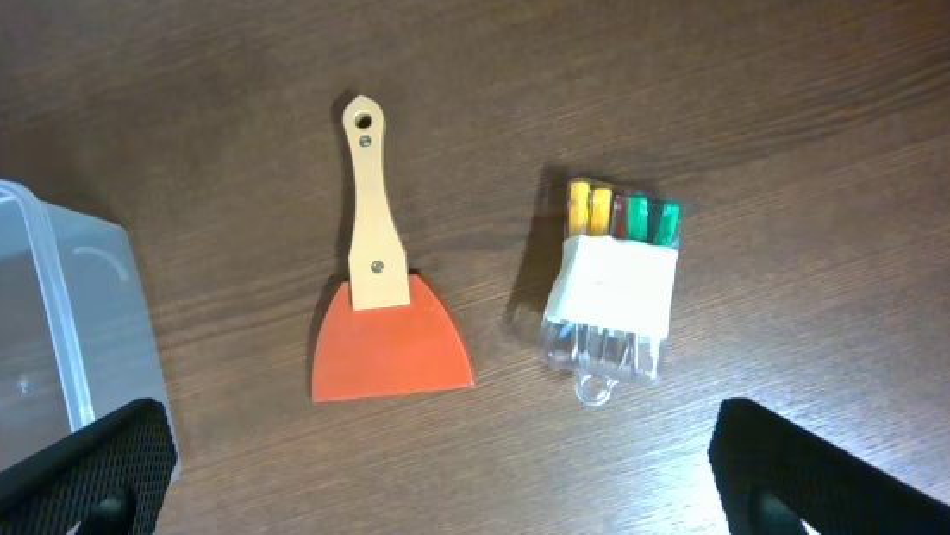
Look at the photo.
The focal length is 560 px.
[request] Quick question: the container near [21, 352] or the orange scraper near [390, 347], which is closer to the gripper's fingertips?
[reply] The orange scraper.
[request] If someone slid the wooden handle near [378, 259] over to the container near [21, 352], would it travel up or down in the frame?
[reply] Down.
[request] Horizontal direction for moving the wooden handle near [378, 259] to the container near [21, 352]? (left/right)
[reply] Left.
